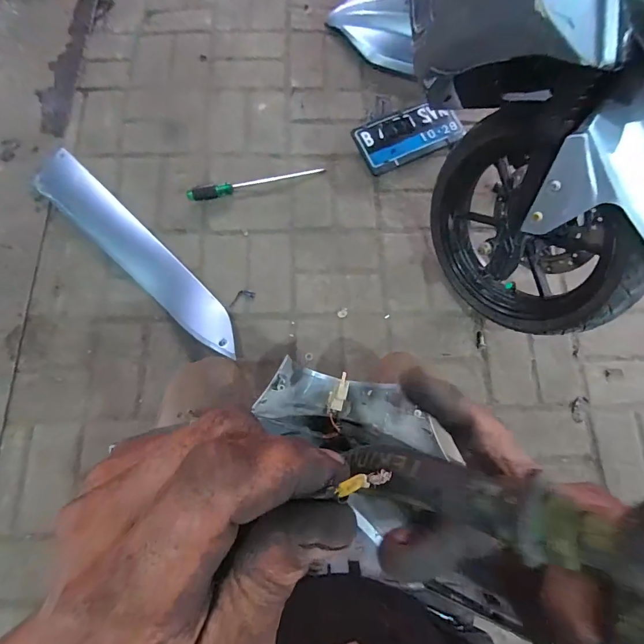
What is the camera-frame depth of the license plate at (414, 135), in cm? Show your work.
Edges: (360, 155), (456, 115)
Real size across the line of sight ≈ 26.3 cm
Apparent size = √((456 − 360)² + (155 − 115)²) = 104 px
Focal length ≈ 370 px
Depth = focal length × real size ÷ apparent size = 370 × 26.3 ÷ 104 = 93.6 cm
